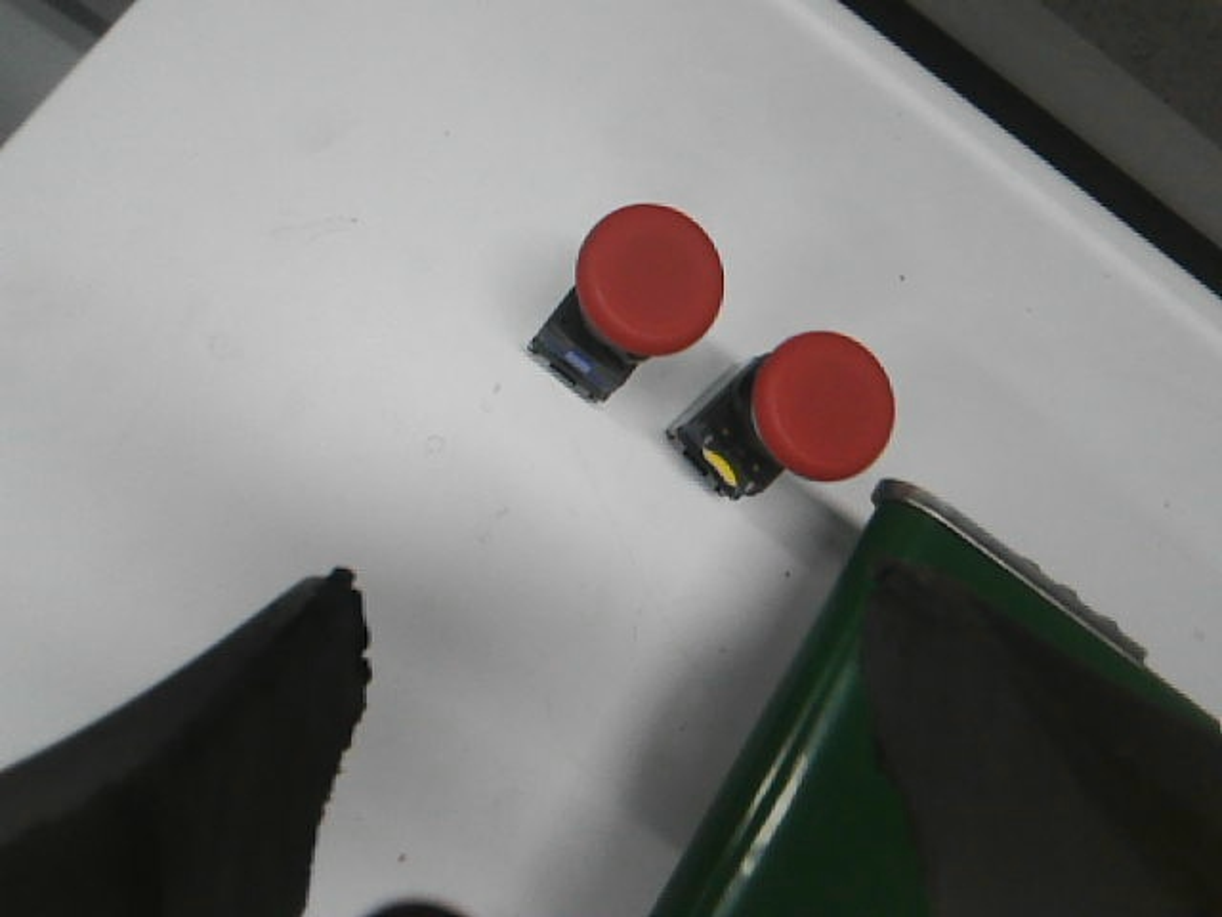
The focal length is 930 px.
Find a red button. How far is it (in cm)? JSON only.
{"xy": [652, 281], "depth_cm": 23.6}
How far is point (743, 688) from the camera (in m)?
0.302
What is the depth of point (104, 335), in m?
0.273
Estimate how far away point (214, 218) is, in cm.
28.4
